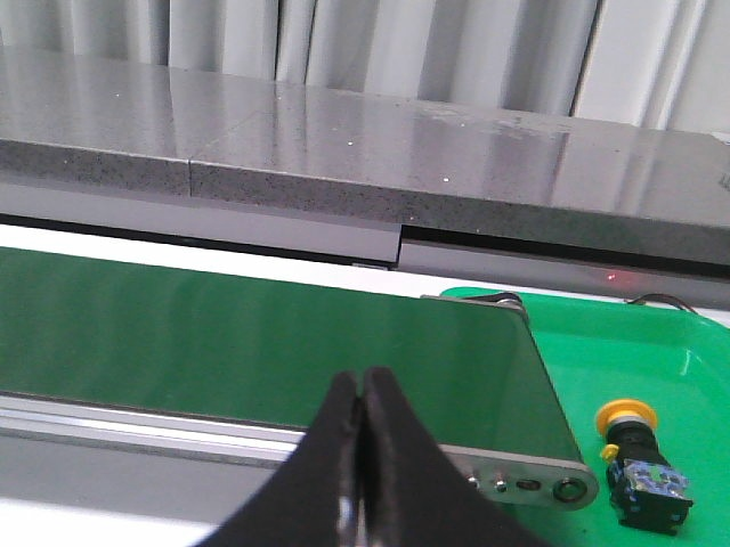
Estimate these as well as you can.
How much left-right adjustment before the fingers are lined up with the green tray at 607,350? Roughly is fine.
Probably 210 millimeters to the right.
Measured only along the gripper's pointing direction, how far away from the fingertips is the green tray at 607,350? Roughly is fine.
340 millimeters or so.
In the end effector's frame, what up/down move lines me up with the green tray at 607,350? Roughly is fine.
It's 177 millimeters down in the gripper's frame.
